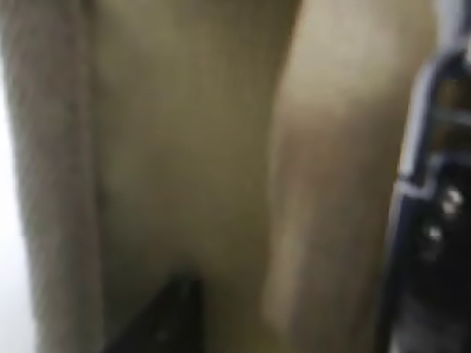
Up or down, going by the wrist camera, to point the end effector at the zipper at x=468, y=170?
Up, in the image.
How far do I need to slide sideways to line up with the zipper at x=468, y=170 in cm?
My estimate is 1.7 cm right.
Depth reading at the zipper at x=468, y=170 in cm?
7.1 cm from the camera.
